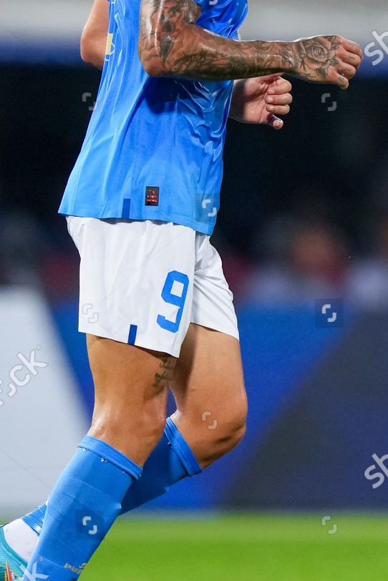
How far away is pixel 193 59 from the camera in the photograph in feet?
13.3

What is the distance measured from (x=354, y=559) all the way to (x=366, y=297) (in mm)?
4461

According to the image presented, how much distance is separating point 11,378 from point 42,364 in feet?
0.88

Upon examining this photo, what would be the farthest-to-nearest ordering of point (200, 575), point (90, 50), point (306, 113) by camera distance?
point (306, 113), point (200, 575), point (90, 50)

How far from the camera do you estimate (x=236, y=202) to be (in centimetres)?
1542

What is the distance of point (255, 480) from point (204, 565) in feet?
7.62

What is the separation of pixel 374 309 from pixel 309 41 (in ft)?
20.5

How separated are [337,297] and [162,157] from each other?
791 cm

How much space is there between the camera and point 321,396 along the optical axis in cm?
1033

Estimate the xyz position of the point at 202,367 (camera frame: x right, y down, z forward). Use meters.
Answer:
(0.02, 0.21, 4.45)

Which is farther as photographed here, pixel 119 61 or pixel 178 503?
pixel 178 503

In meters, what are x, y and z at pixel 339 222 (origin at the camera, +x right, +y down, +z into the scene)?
(1.34, -0.63, 14.62)

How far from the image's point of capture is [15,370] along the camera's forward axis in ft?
32.9

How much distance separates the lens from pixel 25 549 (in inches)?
179

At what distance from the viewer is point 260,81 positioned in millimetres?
4725

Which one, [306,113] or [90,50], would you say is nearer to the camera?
[90,50]

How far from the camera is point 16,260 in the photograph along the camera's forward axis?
493 inches

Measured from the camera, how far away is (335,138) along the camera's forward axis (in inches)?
606

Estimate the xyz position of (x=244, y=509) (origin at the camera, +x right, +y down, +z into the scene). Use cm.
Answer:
(33, 142, 1038)

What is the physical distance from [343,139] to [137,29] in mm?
11247

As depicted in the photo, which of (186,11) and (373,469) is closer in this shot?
(186,11)

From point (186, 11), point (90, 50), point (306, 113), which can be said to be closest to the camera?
point (186, 11)

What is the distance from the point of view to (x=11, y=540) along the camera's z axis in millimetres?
4526
